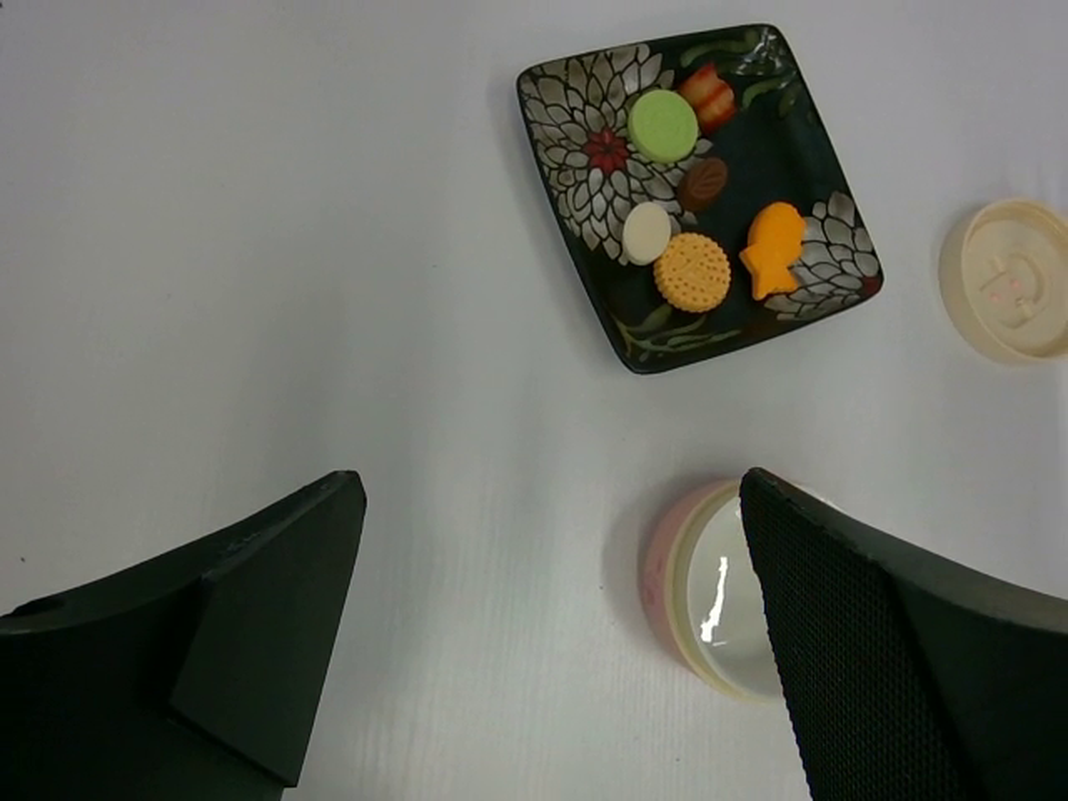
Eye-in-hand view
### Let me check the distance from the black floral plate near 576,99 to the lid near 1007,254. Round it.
32 cm

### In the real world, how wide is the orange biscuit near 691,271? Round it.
4 cm

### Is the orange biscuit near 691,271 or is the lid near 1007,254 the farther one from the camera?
The lid

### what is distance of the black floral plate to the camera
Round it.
38 cm

